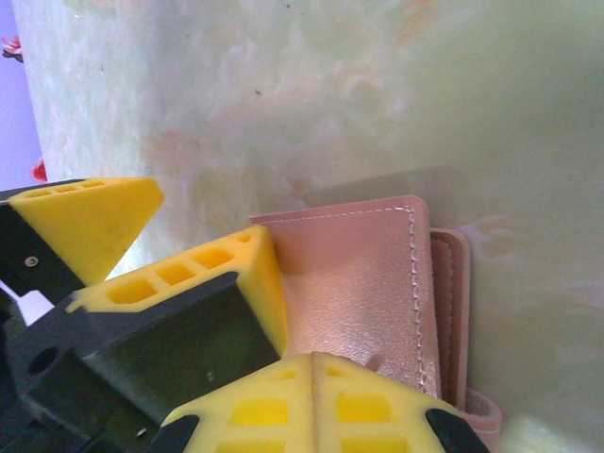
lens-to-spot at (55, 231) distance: 16.3 cm
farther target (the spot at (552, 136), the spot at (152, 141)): the spot at (152, 141)
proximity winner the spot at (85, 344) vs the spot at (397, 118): the spot at (85, 344)
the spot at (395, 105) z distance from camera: 9.6 cm
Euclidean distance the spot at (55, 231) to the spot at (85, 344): 11.6 cm
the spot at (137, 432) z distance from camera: 8.7 cm
